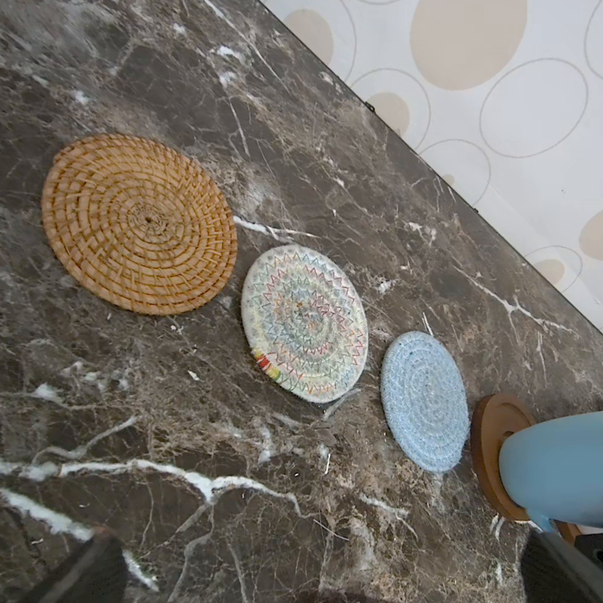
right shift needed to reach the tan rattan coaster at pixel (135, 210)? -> no
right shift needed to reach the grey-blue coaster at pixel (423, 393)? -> yes
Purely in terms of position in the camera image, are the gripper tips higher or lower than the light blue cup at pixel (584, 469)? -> The gripper tips are lower in the camera image.
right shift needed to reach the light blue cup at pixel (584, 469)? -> yes
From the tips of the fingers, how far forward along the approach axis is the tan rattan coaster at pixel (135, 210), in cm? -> Roughly 17.6 cm.
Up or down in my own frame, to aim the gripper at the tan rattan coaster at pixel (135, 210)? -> Move up.
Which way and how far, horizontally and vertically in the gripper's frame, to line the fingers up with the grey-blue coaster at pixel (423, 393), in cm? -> Move the gripper 8.5 cm right and 10.8 cm down.
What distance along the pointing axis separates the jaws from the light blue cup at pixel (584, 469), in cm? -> Still 15.9 cm.
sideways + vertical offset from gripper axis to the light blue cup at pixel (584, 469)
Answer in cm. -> The alignment correction needed for the light blue cup at pixel (584, 469) in the tool frame is 19.3 cm right and 13.2 cm down.
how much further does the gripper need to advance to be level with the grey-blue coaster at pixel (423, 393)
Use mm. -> Roughly 215 mm ahead of the tips.
